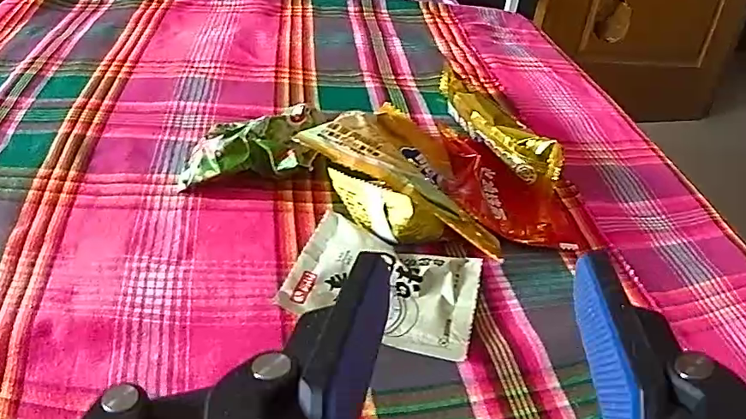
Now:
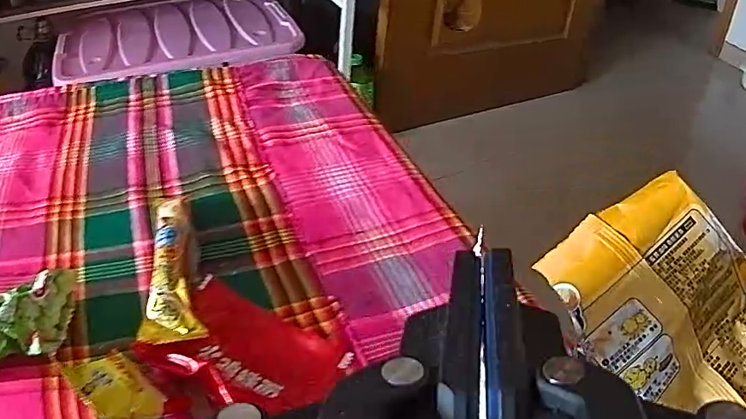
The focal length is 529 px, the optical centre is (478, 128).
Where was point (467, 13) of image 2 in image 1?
[615, 25]
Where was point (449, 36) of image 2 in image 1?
[596, 44]
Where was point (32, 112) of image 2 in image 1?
[246, 1]
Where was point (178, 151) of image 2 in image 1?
[407, 54]
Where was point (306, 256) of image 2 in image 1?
hidden
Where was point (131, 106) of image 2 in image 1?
[351, 15]
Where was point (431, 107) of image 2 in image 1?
hidden
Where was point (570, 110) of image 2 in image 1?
[692, 139]
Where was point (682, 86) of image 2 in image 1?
out of view
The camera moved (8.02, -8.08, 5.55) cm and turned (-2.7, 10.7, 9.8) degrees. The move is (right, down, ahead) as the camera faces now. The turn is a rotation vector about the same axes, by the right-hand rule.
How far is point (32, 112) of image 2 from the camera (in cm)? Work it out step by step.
Match in image 1: (246, 1)
Lens distortion: too large to triangulate
Estimated depth ≈ 35.0 cm
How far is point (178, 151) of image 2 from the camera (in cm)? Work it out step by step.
Match in image 1: (407, 54)
Lens distortion: too large to triangulate
Estimated depth ≈ 35.7 cm
